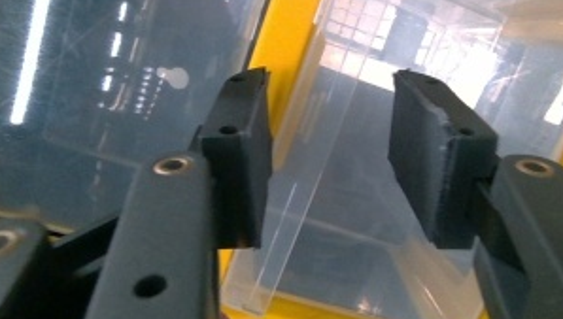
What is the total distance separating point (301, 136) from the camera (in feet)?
0.36

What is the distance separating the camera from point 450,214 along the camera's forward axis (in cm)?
8.3

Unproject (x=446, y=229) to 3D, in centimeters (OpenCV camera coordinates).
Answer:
(3.5, 1.5, 8.4)

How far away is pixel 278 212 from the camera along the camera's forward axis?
11.3 centimetres

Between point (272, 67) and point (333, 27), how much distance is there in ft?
0.06

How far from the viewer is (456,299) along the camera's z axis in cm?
13.3

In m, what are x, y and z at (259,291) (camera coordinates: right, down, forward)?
(-0.006, 0.037, 0.118)

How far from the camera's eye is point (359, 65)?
0.11 m

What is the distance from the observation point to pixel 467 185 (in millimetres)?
80

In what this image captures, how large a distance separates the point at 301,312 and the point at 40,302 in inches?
3.11

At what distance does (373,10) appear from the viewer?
10.5 cm

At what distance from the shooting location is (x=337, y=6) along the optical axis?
4.09 inches

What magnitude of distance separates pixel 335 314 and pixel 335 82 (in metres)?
0.07

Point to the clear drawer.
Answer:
(358, 180)
